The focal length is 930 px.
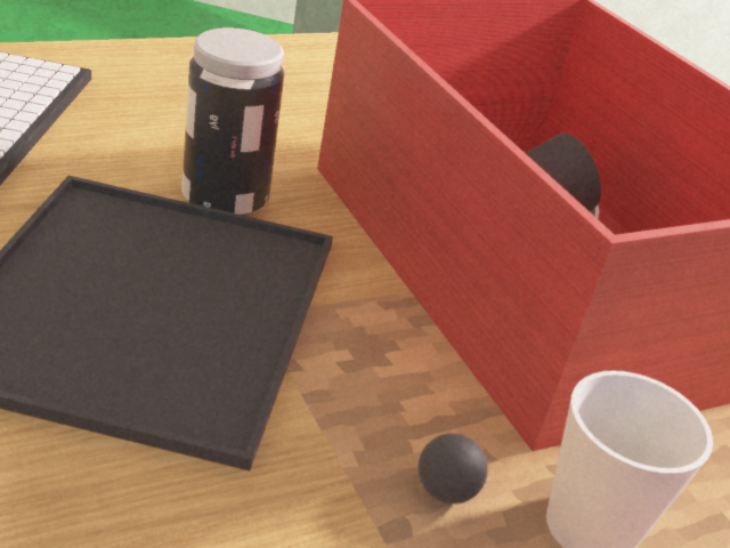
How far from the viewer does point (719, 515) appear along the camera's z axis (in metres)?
0.612

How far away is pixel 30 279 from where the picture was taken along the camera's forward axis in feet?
2.247

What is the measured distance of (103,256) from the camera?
722mm

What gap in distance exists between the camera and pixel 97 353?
0.633 metres

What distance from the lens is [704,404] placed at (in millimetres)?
693

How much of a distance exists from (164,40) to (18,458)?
25.85 inches

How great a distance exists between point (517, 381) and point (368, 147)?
25.8 cm

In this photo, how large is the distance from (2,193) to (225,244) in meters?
0.195

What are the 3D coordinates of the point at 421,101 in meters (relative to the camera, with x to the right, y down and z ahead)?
(0.043, -0.130, 0.705)

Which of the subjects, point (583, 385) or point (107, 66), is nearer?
point (583, 385)

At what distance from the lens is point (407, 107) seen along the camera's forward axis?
72.5cm

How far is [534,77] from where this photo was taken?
3.070ft

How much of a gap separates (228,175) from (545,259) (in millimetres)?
299

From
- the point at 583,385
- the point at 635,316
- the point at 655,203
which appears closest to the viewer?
the point at 583,385

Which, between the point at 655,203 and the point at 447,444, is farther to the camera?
the point at 655,203

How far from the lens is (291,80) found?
1.051 m

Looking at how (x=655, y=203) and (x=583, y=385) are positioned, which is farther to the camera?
(x=655, y=203)

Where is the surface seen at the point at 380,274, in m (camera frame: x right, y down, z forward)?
(0.013, 0.000, 0.770)

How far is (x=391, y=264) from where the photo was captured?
781 mm

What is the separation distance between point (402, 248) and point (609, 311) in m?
0.228

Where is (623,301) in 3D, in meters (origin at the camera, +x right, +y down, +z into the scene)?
(0.157, 0.017, 0.572)

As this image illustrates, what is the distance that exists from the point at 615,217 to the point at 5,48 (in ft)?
2.181

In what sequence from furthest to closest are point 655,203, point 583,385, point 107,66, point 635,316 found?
point 107,66
point 655,203
point 635,316
point 583,385
